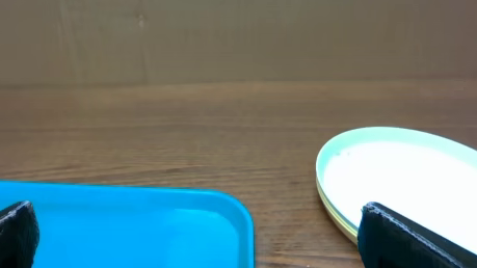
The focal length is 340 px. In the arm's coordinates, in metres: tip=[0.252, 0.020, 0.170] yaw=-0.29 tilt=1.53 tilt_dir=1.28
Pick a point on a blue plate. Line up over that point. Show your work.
Blue plate: pixel (127, 234)
Spot straight below the gripper: below the image
Gap right in the image ≈ -0.079 m
Gap up in the image ≈ 0.158 m
Image right, in the arm's axes = (cos(yaw), sin(yaw)) = (cos(-0.29), sin(-0.29)) = (0.958, -0.286)
Image up, in the arm's axes = (-sin(yaw), cos(yaw)) = (0.286, 0.958)
Move = gap right * image right + gap up * image up = -0.079 * (0.958, -0.286) + 0.158 * (0.286, 0.958) = (-0.030, 0.174) m
New position = tip + move = (0.252, 0.020) + (-0.030, 0.174) = (0.222, 0.194) m
Length of the move = sqrt((-0.030)^2 + 0.174^2) = 0.177 m
Lined up already (within 0.02 m)? 0.177 >= 0.02, so no
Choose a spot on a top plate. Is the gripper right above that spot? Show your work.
Top plate: pixel (401, 168)
Spot straight below the gripper: below the image
Gap right in the image ≈ 0.213 m
Gap up in the image ≈ 0.226 m
Image right, in the arm's axes = (cos(yaw), sin(yaw)) = (cos(-0.29), sin(-0.29)) = (0.958, -0.286)
Image up, in the arm's axes = (-sin(yaw), cos(yaw)) = (0.286, 0.958)
Move = gap right * image right + gap up * image up = 0.213 * (0.958, -0.286) + 0.226 * (0.286, 0.958) = (0.269, 0.156) m
New position = tip + move = (0.252, 0.020) + (0.269, 0.156) = (0.521, 0.176) m
Length of the move = sqrt(0.269^2 + 0.156^2) = 0.311 m
Lined up (within 0.02 m)? 0.311 >= 0.02, so no
